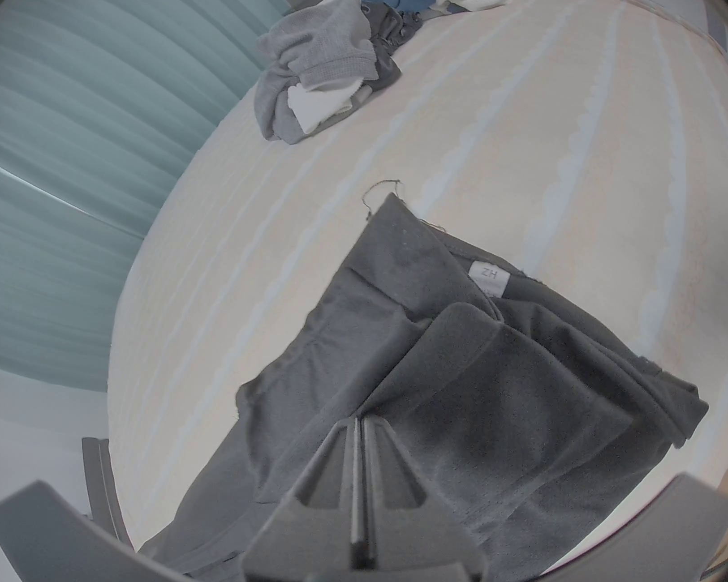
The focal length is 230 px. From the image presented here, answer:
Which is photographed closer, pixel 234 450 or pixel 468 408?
pixel 468 408

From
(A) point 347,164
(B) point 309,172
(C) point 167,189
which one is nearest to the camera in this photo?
(A) point 347,164

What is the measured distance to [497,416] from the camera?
8.6 cm

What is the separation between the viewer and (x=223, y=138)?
570 mm

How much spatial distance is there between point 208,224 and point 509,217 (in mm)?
418

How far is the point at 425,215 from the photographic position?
0.492ft

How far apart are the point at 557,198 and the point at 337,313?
156 mm

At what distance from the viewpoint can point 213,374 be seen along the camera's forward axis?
0.209 meters

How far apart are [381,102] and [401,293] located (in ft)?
0.756

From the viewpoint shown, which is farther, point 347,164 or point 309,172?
point 309,172

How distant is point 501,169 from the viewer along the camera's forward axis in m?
0.133

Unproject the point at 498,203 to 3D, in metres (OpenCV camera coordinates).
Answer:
(0.083, -0.055, 0.128)

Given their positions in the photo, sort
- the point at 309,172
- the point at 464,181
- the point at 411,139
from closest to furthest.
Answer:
the point at 464,181
the point at 411,139
the point at 309,172

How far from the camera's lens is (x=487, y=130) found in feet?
0.480

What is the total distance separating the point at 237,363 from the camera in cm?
19.3

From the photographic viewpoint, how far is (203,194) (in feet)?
1.433

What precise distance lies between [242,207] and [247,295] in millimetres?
151

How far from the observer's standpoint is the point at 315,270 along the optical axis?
0.590 ft

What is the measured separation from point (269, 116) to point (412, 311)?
365 mm

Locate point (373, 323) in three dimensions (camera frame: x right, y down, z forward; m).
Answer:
(0.006, 0.019, 0.136)

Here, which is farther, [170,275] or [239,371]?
[170,275]

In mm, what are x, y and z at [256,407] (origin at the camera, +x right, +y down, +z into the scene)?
(-83, 89, 157)

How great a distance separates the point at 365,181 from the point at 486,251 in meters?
0.115
